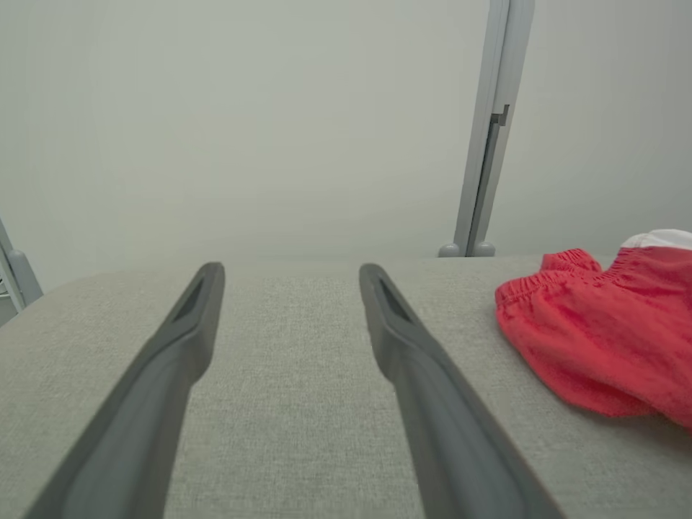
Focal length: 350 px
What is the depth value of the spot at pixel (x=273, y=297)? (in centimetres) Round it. 36 centimetres.
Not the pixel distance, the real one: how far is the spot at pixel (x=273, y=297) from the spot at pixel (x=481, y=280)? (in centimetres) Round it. 22 centimetres.
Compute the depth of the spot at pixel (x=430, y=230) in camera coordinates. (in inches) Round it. 29 inches.
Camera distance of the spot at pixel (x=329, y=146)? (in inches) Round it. 25 inches.
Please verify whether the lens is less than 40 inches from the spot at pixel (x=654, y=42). Yes.
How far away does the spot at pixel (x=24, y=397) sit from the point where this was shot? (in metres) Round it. 0.24 metres.
